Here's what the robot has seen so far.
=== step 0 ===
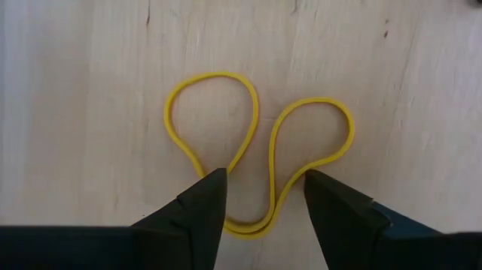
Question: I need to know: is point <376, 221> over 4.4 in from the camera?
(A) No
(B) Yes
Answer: A

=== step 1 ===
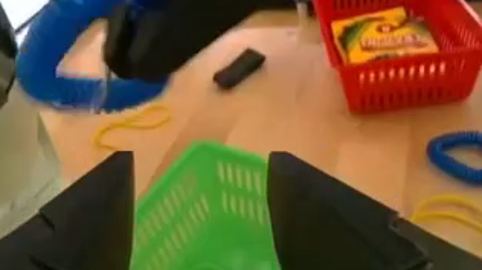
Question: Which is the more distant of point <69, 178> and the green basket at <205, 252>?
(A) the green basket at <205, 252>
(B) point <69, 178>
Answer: B

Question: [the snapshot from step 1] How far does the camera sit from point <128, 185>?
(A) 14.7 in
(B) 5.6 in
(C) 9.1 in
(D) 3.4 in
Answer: D

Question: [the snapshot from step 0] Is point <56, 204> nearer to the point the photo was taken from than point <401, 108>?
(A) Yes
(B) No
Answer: B

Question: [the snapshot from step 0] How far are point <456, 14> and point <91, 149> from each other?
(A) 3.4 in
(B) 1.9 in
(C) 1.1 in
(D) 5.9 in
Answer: D

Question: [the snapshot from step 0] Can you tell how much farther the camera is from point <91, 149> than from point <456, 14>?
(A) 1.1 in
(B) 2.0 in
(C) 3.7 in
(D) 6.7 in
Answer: A

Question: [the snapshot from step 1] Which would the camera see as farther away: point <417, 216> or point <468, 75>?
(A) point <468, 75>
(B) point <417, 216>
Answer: A

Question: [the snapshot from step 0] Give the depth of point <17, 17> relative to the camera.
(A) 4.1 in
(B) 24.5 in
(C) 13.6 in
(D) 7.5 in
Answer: A

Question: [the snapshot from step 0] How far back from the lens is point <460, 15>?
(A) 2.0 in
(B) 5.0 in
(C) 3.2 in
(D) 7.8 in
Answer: C

